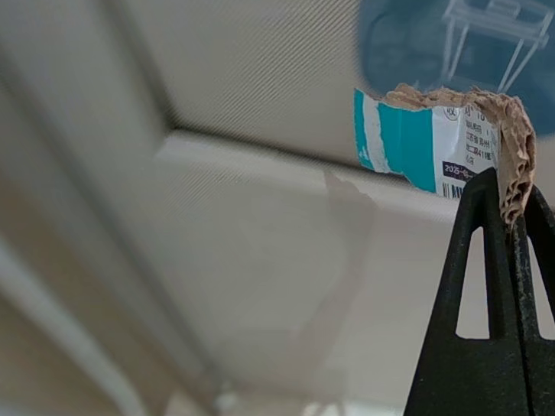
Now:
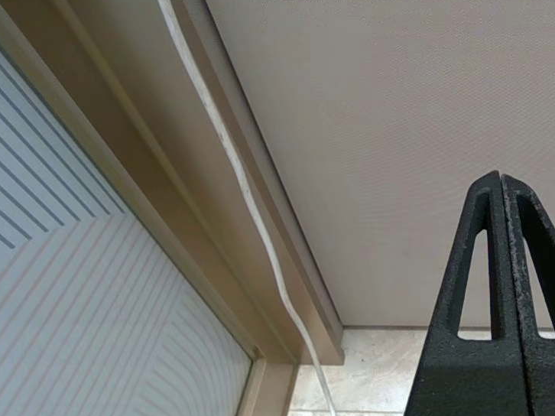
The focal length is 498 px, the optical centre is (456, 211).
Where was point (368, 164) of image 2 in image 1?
[275, 296]
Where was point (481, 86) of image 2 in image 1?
[434, 275]
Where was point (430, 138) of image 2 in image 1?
[358, 296]
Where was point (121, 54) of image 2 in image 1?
out of view
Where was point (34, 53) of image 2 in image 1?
out of view
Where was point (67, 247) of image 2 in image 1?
out of view
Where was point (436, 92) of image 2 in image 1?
[376, 268]
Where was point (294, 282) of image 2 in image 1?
[162, 379]
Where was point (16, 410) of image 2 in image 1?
out of view
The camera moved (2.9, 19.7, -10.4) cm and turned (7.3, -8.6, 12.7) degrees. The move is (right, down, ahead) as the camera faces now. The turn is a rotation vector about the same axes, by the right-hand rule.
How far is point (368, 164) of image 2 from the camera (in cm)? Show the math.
In image 1: (275, 296)
Lens distortion: small
Without the rotation = (275, 296) rotated by (-7.3, 8.6, -12.7) degrees = (380, 388)
Disparity in y = 388 - 164 = 224 px
Pixels from centre = 388 - 211 = 177 px
Depth = (focal length × move down - pixels from centre × move ahead) / disparity = (498 × 19.7 - 177 × (-10.4)) / 224 = (9810.6 - (-1840.8)) / 224 = 11651.4 / 224 = 52.0 cm
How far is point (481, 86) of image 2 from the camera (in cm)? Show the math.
In image 1: (434, 275)
Lens distortion: small
Without the rotation = (434, 275) rotated by (-7.3, 8.6, -12.7) degrees = (531, 336)
Disparity in y = 336 - 86 = 250 px
Pixels from centre = 336 - 211 = 125 px
Depth = (focal length × move down - pixels from centre × move ahead) / disparity = (498 × 19.7 - 125 × (-10.4)) / 250 = (9810.6 - (-1300)) / 250 = 11110.6 / 250 = 44.4 cm
